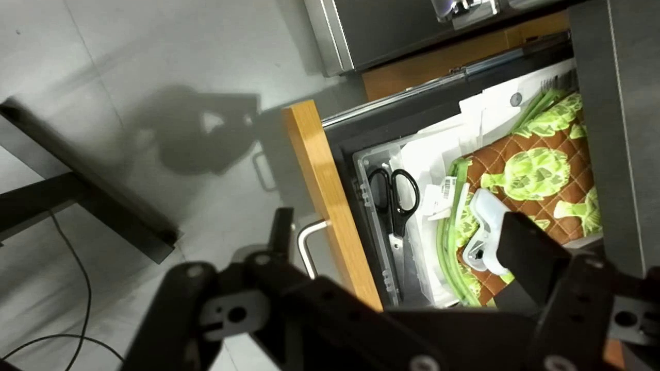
Input: distance from camera to the pale plastic clip in centimeters? Tell me briefly.
Output: The depth is 37.1cm.
Input: Find a brown quilted cloth. Give the pixel, then the depth in centimeters.
Output: x=546, y=212, 40.8cm
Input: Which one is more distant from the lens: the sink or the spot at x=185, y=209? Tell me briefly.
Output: The camera can't see the sink from here.
